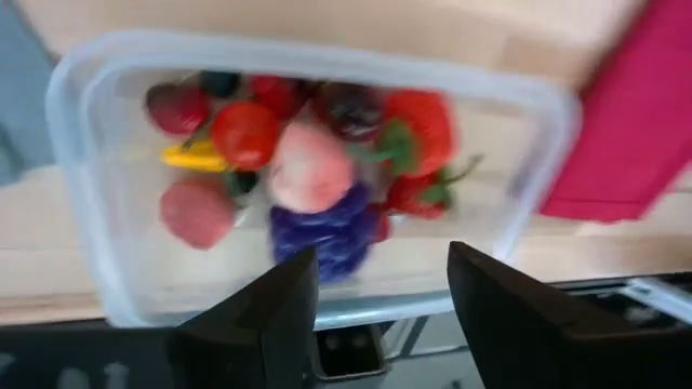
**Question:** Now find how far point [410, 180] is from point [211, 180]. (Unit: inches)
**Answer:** 3.5 inches

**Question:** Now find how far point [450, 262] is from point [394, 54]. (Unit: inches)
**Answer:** 3.9 inches

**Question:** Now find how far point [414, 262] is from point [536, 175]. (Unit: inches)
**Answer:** 4.6 inches

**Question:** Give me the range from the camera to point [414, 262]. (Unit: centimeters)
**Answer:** 24.6 centimeters

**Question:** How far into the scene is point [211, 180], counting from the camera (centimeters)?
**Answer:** 15.3 centimeters

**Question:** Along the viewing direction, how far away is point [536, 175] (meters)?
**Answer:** 0.150 meters

